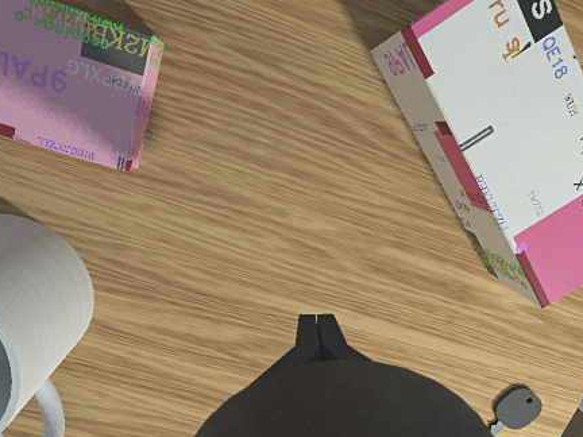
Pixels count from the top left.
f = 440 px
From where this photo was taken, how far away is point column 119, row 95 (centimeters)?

19.7

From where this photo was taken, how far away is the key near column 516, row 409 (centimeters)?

26.6

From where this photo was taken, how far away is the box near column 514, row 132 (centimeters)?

18.4

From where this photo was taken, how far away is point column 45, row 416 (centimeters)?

22.0

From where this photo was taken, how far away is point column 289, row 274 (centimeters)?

24.2

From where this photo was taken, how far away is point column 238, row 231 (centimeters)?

23.5

